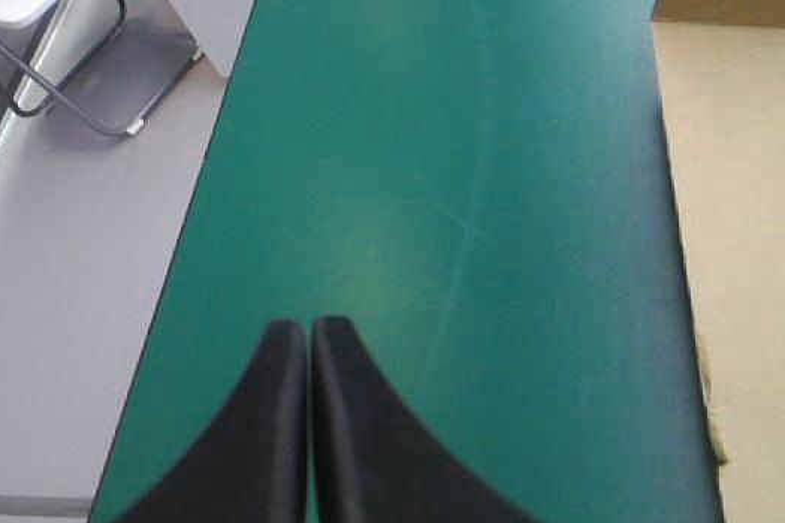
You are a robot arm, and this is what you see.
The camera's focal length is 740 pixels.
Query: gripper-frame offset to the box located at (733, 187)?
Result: right: 19.1 cm / down: 4.8 cm / forward: 20.4 cm
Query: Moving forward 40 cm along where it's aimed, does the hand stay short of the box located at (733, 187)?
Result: no
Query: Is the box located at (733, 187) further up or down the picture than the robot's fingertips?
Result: up
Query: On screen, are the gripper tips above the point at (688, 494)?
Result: yes
